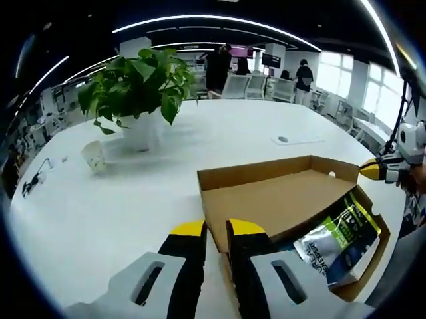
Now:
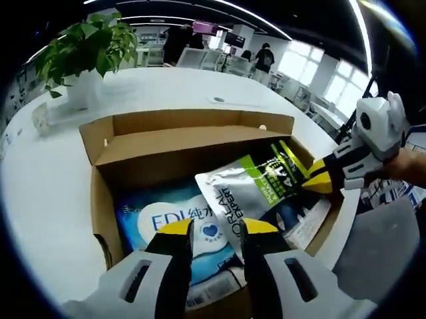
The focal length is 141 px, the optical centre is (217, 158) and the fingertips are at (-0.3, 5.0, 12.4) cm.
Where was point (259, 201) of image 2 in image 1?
[335, 248]
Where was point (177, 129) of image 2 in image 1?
[259, 182]
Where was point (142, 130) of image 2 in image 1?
[227, 185]
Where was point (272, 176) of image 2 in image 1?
[344, 226]
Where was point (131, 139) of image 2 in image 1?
[222, 196]
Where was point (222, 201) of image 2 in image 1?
[309, 252]
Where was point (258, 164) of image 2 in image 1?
[334, 218]
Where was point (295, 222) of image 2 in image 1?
[358, 258]
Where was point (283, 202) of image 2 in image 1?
[351, 245]
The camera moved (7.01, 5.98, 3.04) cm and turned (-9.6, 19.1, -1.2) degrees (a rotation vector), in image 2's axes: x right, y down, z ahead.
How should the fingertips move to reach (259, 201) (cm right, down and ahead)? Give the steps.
Match in image 1: (335, 248)
Lens distortion: too large to triangulate
Estimated depth ≈ 15.3 cm
Right of the camera ≈ 4.9 cm
Down from the camera ≈ 5.1 cm
From the fingertips = (right, down, depth) - fingertips = (4.9, 5.1, 15.3) - (-0.3, 5.0, 12.4) = (5.2, 0.1, 2.9) cm
Would closing now pinch that exact spot? no
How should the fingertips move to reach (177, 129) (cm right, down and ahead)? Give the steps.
Match in image 1: (259, 182)
Lens distortion: too large to triangulate
Estimated depth ≈ 26.1 cm
Right of the camera ≈ -7.8 cm
Down from the camera ≈ -5.6 cm
From the fingertips = (right, down, depth) - fingertips = (-7.8, -5.6, 26.1) - (-0.3, 5.0, 12.4) = (-7.5, -10.6, 13.7) cm
Would closing now pinch that exact spot? no
